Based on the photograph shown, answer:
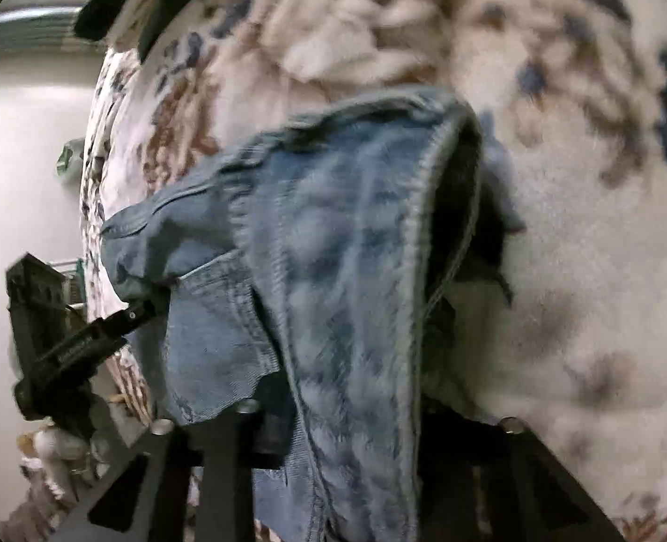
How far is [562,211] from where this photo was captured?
0.226 ft

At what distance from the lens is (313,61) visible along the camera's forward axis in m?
0.11

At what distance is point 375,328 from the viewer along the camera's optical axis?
62mm

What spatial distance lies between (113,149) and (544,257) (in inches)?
17.75

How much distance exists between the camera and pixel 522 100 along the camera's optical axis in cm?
6.9

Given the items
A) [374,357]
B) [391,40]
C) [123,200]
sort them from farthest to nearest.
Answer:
[123,200]
[391,40]
[374,357]

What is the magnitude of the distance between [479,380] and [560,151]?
0.09 meters

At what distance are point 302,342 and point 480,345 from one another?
0.210 feet

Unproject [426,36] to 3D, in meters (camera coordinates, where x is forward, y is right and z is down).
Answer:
(0.081, 0.036, -0.091)

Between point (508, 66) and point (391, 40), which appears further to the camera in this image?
point (391, 40)

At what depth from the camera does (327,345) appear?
0.227ft

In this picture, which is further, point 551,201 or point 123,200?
point 123,200

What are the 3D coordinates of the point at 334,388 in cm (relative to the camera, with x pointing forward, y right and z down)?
(6.8, 0.0, 2.9)

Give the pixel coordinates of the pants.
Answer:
(338,263)

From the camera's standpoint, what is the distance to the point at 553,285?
0.242 feet

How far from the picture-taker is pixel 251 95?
0.14 meters

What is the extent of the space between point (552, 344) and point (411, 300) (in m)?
0.06

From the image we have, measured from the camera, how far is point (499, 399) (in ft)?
0.29
